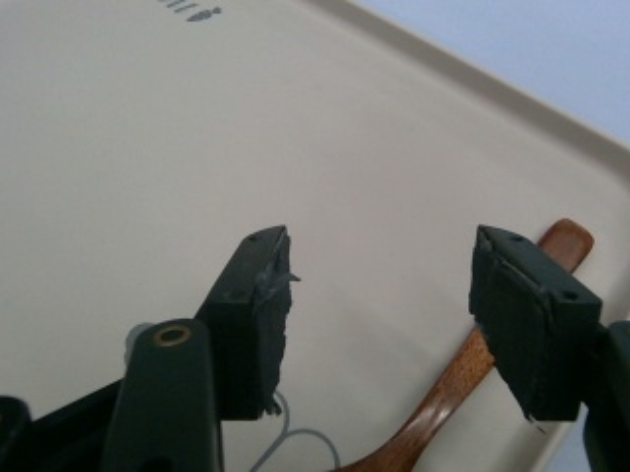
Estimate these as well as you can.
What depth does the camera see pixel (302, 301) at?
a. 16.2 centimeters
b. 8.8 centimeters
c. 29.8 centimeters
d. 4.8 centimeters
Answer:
a. 16.2 centimeters
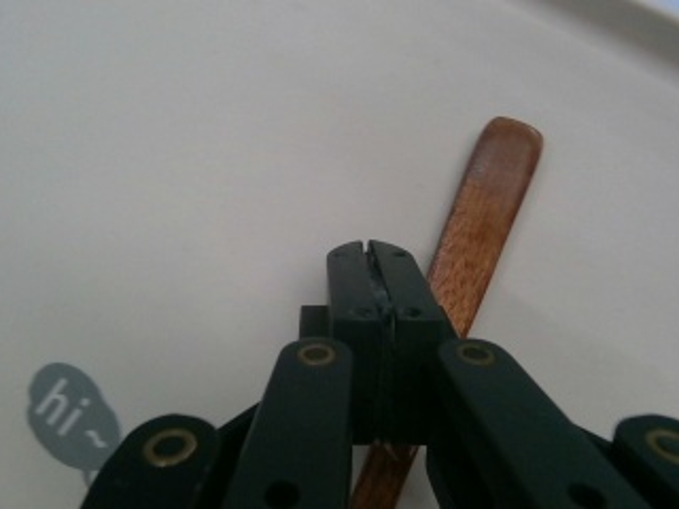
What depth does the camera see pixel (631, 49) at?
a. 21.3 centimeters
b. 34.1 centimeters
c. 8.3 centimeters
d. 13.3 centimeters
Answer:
d. 13.3 centimeters
